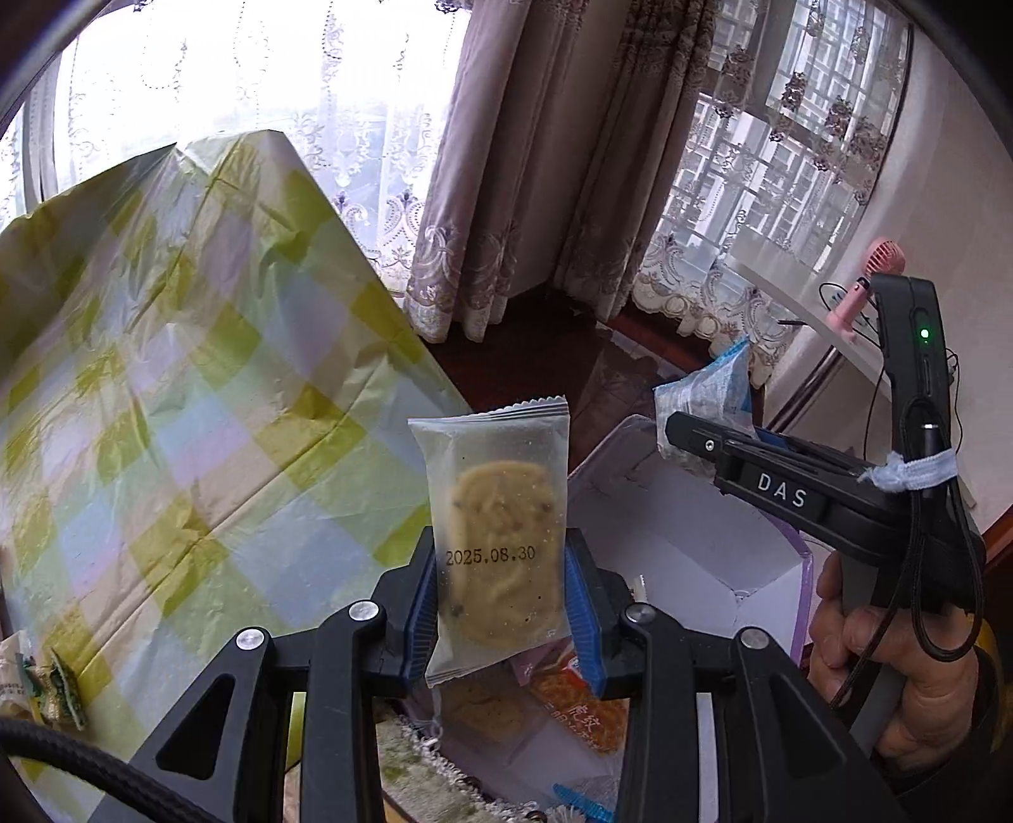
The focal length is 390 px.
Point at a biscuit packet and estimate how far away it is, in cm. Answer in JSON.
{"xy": [494, 467], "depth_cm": 11.2}
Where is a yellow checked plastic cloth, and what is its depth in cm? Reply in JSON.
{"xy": [213, 375], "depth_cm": 22.6}
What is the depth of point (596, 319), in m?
1.599
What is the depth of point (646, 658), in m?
0.063
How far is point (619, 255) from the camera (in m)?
1.281
